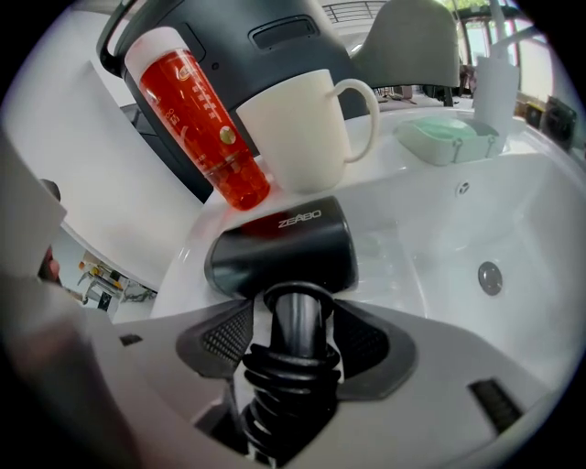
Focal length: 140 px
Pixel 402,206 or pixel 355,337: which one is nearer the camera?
Pixel 355,337
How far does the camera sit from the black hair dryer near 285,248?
Approx. 95 millimetres
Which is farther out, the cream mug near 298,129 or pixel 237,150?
Pixel 237,150
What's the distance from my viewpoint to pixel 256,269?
Approx. 98 millimetres
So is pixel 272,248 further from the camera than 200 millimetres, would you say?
No
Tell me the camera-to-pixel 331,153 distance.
Approx. 106 millimetres
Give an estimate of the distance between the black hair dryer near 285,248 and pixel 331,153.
Approx. 88 millimetres
